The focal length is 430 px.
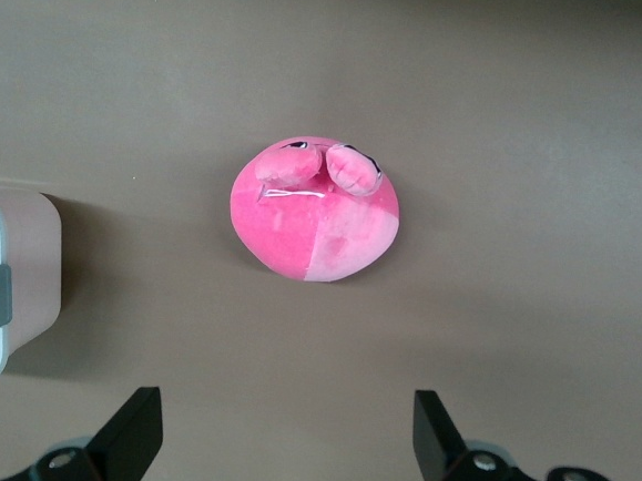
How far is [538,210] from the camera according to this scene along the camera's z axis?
21.21 inches

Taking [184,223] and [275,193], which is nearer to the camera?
[275,193]

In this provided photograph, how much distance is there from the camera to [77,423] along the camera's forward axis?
2.008ft

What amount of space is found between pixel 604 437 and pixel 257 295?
1.679ft

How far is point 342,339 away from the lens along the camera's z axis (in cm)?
57.5

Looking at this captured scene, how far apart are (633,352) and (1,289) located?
0.756 m

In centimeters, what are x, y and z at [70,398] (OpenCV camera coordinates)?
(-35.9, 22.6, 60.6)

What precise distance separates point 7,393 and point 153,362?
22.6 centimetres

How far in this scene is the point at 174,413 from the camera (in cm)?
60.3

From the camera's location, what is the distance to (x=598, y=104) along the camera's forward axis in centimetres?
51.7

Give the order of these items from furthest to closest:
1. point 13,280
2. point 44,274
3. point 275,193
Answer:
point 44,274, point 13,280, point 275,193

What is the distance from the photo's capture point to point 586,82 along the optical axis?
1.686ft

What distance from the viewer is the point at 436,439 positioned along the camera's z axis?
0.383 feet

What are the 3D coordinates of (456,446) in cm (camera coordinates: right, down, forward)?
(3.7, 5.6, 11.5)

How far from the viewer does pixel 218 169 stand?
548mm

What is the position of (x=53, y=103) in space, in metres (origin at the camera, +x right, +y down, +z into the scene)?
(-0.341, -0.175, 0.544)

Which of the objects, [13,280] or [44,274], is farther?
[44,274]

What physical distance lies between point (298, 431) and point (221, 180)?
36.2cm

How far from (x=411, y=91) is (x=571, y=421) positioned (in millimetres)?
491

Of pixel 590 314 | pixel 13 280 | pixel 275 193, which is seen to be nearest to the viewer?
pixel 275 193

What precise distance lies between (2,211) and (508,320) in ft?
1.974

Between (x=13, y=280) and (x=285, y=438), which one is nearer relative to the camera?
(x=13, y=280)

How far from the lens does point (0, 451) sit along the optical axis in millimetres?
624
